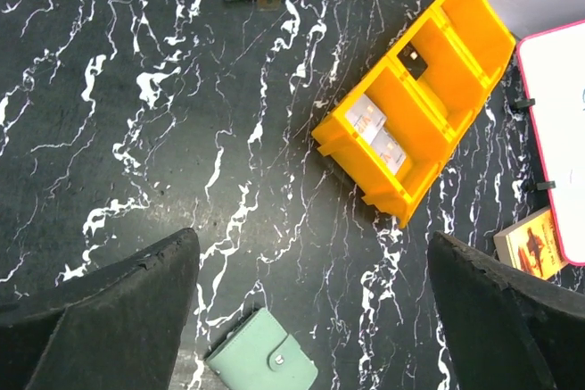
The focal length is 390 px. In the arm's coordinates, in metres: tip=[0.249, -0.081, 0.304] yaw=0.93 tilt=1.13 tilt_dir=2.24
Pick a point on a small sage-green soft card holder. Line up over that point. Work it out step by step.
Small sage-green soft card holder: at (260, 363)
Where the gripper would land: (180, 254)
Gap right in the image ≈ 0.085 m
Gap up in the image ≈ -0.112 m
Image right, in the arm's axes = (cos(yaw), sin(yaw)) = (cos(0.93), sin(0.93)) = (0.598, 0.802)
Image up, in the arm's axes = (-sin(yaw), cos(yaw)) = (-0.802, 0.598)
Move = gap right · image right + gap up · image up = 0.085 · (0.598, 0.802) + (-0.112) · (-0.802, 0.598) = (0.141, 0.001) m
New position = tip + move = (0.249, -0.081) + (0.141, 0.001) = (0.390, -0.080) m
Distance to move = √(0.141² + 0.001²) = 0.141 m
Lined up before the move (within 0.02 m)? 0.141 ≥ 0.02, so no
